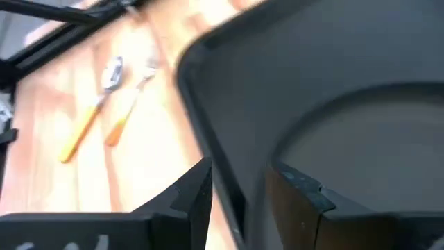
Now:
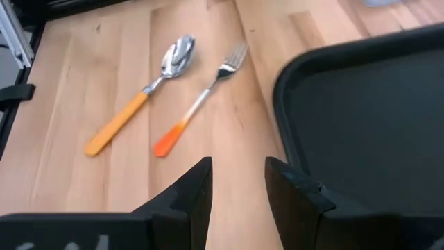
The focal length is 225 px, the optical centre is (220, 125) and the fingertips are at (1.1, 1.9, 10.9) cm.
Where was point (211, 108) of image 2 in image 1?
[141, 102]
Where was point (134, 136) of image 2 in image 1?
[92, 139]
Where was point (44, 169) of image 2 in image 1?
[33, 182]
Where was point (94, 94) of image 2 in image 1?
[60, 120]
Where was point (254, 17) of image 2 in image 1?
[165, 26]
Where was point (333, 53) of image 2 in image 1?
[217, 34]
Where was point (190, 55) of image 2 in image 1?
[120, 69]
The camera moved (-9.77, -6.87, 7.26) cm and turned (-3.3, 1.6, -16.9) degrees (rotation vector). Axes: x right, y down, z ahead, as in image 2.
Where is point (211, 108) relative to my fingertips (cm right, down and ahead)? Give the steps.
Same point in image 1: (141, 102)
Lens distortion: small
Corrected for the turn = (141, 102) rotated by (3.3, -1.6, 16.9) degrees = (145, 65)
Shift in x = 145 − 211 = -66 px
Pixels from centre = 145 − 220 = -75 px
Depth = (focal length × move right − pixels from centre × move ahead) / shift = (225 × (-9.77) − (-75) × 7.26) / (-66) = (-2198.25 − (-544.5)) / (-66) = -1653.75 / (-66) = 25.1 cm
Right of the camera = (x − centre x) × depth / focal length = (211 − 220) × 25.1 / 225 = -1.0 cm
Down from the camera = (y − centre y) × depth / focal length = (108 − 125) × 25.1 / 225 = -1.9 cm
Offset = (right, down, depth) − fingertips = (-1.0, -1.9, 25.1) − (1.1, 1.9, 10.9) = (-2.1, -3.8, 14.2) cm
Would the fingertips close on that exact spot? no
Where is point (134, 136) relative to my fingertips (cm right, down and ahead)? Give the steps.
Same point in image 1: (92, 139)
Lens distortion: small
Corrected for the turn = (92, 139) rotated by (3.3, -1.6, 16.9) degrees = (87, 87)
Shift in y = 87 − 136 = -49 px
Pixels from centre = 87 − 125 = -38 px
Depth = (focal length × move down − pixels from centre × move ahead) / shift = (225 × (-6.87) − (-38) × 7.26) / (-49) = (-1545.75 − (-275.88)) / (-49) = -1269.87 / (-49) = 25.9 cm
Right of the camera = (x − centre x) × depth / focal length = (134 − 220) × 25.9 / 225 = -9.9 cm
Down from the camera = (y − centre y) × depth / focal length = (136 − 125) × 25.9 / 225 = 1.3 cm
Offset = (right, down, depth) − fingertips = (-9.9, 1.3, 25.9) − (1.1, 1.9, 10.9) = (-11.0, -0.6, 15.0) cm
Would the fingertips close on that exact spot? no
